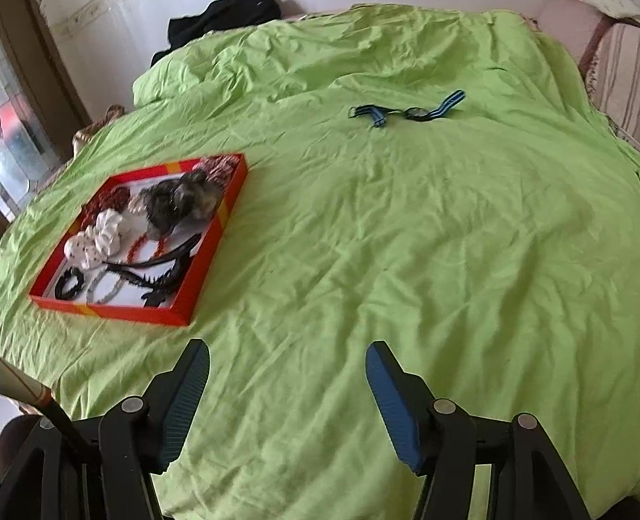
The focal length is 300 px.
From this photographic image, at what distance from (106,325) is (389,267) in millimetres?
290

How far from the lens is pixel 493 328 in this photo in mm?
209

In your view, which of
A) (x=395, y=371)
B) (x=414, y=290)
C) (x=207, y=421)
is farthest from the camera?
(x=414, y=290)

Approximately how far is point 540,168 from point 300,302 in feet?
1.26

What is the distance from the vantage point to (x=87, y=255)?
0.969ft

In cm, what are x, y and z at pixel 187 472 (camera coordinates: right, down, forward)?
(-9.2, 15.5, 16.4)

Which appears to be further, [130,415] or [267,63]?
[267,63]

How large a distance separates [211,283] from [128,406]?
22.1 cm

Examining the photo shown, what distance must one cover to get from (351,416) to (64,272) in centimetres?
39.2

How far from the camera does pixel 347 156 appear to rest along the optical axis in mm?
400

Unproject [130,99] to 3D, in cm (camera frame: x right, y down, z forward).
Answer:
(-77.5, -69.1, 96.0)

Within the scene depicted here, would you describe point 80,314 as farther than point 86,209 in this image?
No

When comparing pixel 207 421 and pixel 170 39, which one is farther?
pixel 170 39

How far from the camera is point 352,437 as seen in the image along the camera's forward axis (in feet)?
0.57

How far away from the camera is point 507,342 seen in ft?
0.66

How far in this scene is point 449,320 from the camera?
0.699ft

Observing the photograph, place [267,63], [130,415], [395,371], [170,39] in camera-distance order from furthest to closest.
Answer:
[170,39] → [267,63] → [395,371] → [130,415]

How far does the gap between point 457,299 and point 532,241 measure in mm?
121

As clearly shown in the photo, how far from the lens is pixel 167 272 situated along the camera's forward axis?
0.909 ft

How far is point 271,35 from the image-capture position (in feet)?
1.78

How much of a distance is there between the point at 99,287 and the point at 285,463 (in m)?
0.28

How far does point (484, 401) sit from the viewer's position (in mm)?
173

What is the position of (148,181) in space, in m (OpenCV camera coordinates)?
(-0.281, -0.133, 0.432)
